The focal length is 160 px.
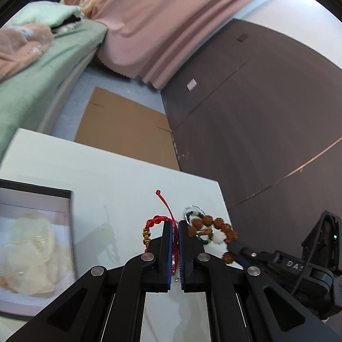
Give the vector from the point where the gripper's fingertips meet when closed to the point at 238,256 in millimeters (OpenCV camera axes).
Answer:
(81, 60, 39)

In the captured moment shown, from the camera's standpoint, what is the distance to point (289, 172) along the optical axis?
0.519 meters

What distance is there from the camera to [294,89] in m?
0.530

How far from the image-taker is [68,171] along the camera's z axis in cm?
18.3

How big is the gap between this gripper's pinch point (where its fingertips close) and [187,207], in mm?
157

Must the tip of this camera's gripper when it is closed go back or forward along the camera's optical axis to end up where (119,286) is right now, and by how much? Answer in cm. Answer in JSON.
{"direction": "back", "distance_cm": 7.6}

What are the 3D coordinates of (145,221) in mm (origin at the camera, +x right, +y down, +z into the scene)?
(-36, 70, 219)

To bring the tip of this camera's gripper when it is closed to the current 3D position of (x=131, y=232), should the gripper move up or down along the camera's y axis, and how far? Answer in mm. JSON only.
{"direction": "down", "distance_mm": 35}

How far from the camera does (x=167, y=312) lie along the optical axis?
15.3 cm

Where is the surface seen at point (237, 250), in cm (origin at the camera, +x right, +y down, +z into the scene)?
(8.2, 9.7, 17.0)

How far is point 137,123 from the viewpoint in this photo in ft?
3.480

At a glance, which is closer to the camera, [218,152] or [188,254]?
[188,254]

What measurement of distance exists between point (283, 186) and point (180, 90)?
1.134m

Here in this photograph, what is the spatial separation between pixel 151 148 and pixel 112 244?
2.854 ft

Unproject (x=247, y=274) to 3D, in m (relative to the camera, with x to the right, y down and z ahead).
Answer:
(0.035, 0.047, 0.057)

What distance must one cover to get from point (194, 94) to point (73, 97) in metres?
0.851

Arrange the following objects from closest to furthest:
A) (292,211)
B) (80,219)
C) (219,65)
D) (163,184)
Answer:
1. (80,219)
2. (163,184)
3. (292,211)
4. (219,65)

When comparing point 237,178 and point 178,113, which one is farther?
point 178,113

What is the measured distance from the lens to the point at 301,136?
494 mm

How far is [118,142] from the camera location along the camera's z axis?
86.6cm

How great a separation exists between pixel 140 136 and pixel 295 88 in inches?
36.68

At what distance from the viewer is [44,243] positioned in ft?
0.375

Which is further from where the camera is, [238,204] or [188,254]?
[238,204]

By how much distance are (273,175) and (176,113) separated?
0.912m

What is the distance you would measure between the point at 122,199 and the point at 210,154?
734mm

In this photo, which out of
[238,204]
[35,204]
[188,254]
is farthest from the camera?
[238,204]

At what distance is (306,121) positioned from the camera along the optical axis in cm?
48.0
